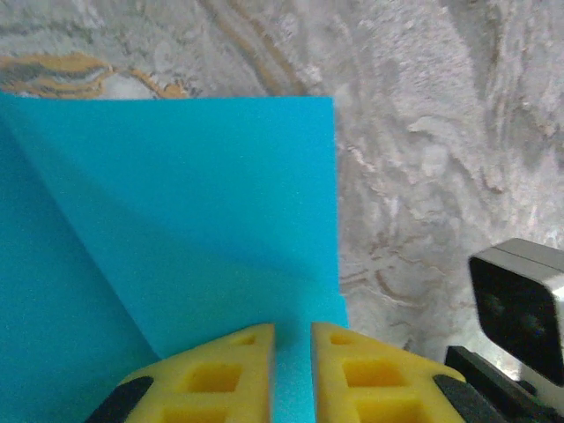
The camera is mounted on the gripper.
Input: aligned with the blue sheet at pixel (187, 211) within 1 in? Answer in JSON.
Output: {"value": false}
